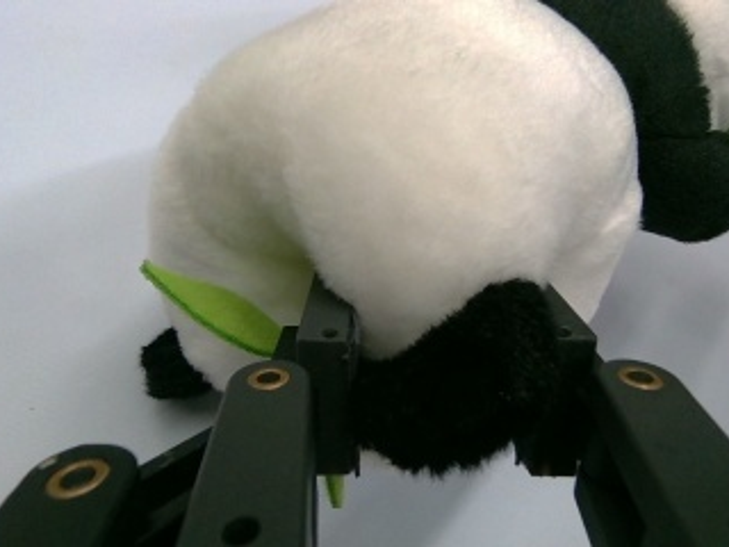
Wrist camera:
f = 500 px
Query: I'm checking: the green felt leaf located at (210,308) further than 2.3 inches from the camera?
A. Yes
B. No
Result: A
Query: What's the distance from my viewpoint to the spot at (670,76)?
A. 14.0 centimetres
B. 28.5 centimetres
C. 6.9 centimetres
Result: A
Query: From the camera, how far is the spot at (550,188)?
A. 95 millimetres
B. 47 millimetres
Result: A
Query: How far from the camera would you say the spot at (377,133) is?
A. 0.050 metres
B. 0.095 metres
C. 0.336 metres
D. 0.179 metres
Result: B
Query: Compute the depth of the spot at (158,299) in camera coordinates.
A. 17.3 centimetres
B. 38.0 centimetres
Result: A
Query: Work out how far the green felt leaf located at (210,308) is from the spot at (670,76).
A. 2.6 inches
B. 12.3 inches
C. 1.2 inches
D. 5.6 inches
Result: D
